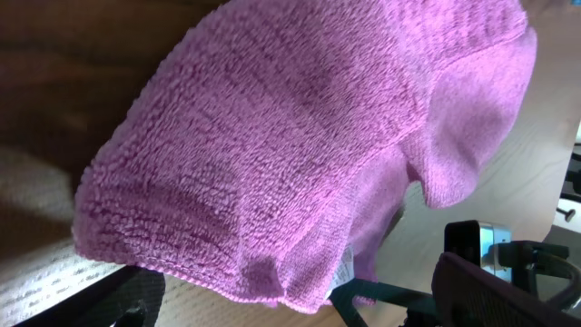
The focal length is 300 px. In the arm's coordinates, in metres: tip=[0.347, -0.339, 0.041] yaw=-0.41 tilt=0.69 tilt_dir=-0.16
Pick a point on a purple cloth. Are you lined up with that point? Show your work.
Purple cloth: pixel (318, 101)
Spot straight below the gripper: (242, 230)
Gap right in the picture ≈ 0.035 m
Gap up in the picture ≈ 0.049 m
Picture right, in the arm's axes = (cos(yaw), sin(yaw)) = (cos(-0.41), sin(-0.41)) = (0.917, -0.399)
Picture up, in the arm's axes = (-sin(yaw), cos(yaw)) = (0.399, 0.917)
Move = gap right × picture right + gap up × picture up = 0.035 × (0.917, -0.399) + 0.049 × (0.399, 0.917) = (0.052, 0.031) m
New position = tip + move = (0.347, -0.339) + (0.052, 0.031) = (0.399, -0.308) m
Length of the move = √(0.052² + 0.031²) = 0.061 m
Lined up (within 0.02 m)? 0.061 ≥ 0.02, so no
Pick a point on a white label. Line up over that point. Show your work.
White label: pixel (343, 275)
Spot straight below the gripper: (242, 230)
Gap right in the picture ≈ 0.068 m
Gap up in the picture ≈ -0.056 m
Picture right, in the arm's axes = (cos(yaw), sin(yaw)) = (cos(-0.41), sin(-0.41)) = (0.917, -0.399)
Picture up, in the arm's axes = (-sin(yaw), cos(yaw)) = (0.399, 0.917)
Move = gap right × picture right + gap up × picture up = 0.068 × (0.917, -0.399) + (-0.056) × (0.399, 0.917) = (0.040, -0.078) m
New position = tip + move = (0.347, -0.339) + (0.040, -0.078) = (0.387, -0.417) m
Length of the move = √(0.040² + (-0.078)²) = 0.088 m
Lined up before moving (within 0.02 m)? 0.088 ≥ 0.02, so no
